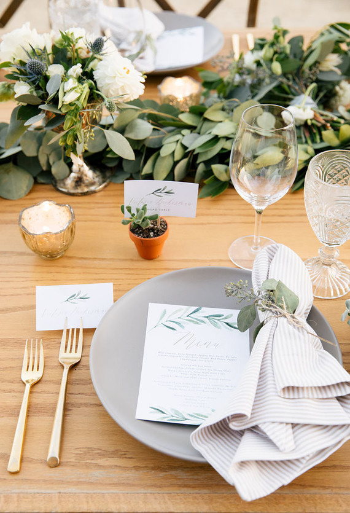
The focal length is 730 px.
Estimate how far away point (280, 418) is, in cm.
67.7
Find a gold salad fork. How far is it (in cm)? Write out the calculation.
Position in the image: (67, 362)
Endpoints: (51, 466), (80, 319)
Size in pixels = sqrt((80 - 51)^2 + (466 - 319)^2) = 150 px
Physical size: about 15.8 cm
Distance = focal length * physical size / size in pixels = 730 * 15.8 / 150 = 76.9 cm
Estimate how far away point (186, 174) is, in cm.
106.0
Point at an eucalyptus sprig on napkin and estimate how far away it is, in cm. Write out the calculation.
Position in the image: (266, 302)
Endpoints: (225, 291), (334, 344)
Size in pixels = sqrt((334 - 225)^2 + (344 - 291)^2) = 121 px
Physical size: about 12.8 cm
Distance = focal length * physical size / size in pixels = 730 * 12.8 / 121 = 77.2 cm
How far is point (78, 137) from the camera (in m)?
0.906
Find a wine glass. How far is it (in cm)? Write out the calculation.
Position in the image: (261, 169)
Endpoints: (245, 268), (272, 105)
Size in pixels = sqrt((272 - 245)^2 + (268 - 105)^2) = 165 px
Physical size: about 19.3 cm
Distance = focal length * physical size / size in pixels = 730 * 19.3 / 165 = 85.4 cm
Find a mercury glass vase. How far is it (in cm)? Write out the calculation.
Position in the image: (79, 167)
Endpoints: (79, 195), (95, 102)
Size in pixels = sqrt((95 - 79)^2 + (195 - 102)^2) = 94 px
Physical size: about 13.7 cm
Distance = focal length * physical size / size in pixels = 730 * 13.7 / 94 = 106.4 cm
